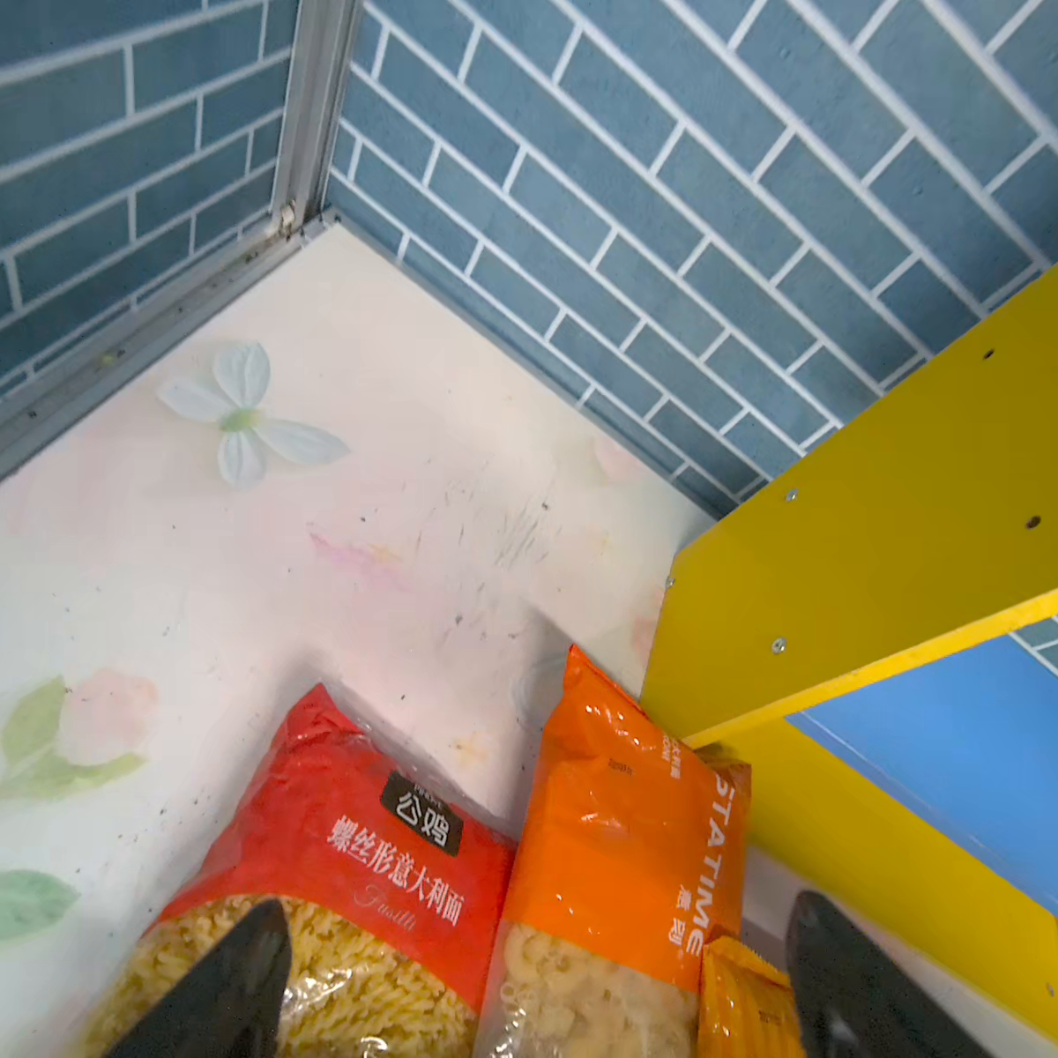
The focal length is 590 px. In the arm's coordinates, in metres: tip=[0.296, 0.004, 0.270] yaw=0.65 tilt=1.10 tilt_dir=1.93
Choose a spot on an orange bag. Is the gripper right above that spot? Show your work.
Orange bag: at (630, 857)
Going straight down, the gripper lands at: (260, 962)
Error right in the image ~ 0.166 m
Error up in the image ~ 0.043 m
Image right, in the arm's axes = (cos(yaw), sin(yaw)) = (cos(0.65), sin(0.65)) = (0.796, 0.605)
Image up, in the arm's axes = (-sin(yaw), cos(yaw)) = (-0.605, 0.796)
Move = error right * image right + error up * image up = 0.166 * (0.796, 0.605) + 0.043 * (-0.605, 0.796) = (0.106, 0.135) m
Goal = tip + move = (0.296, 0.004) + (0.106, 0.135) = (0.402, 0.139) m
Distance to move = sqrt(0.106**2 + 0.135**2) = 0.172 m
Lined up (within 0.02 m)? 0.172 >= 0.02, so no
